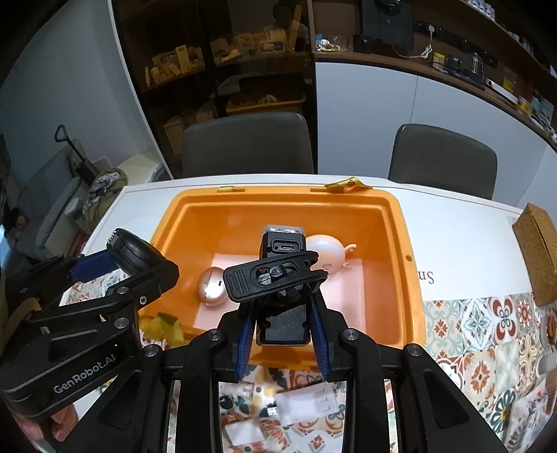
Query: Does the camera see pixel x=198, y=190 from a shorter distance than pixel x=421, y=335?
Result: no
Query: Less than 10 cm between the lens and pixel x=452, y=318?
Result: no
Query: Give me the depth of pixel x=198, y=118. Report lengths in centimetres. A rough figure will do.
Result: 94 cm, roughly.
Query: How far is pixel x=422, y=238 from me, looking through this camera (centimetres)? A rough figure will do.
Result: It's about 36 cm away.
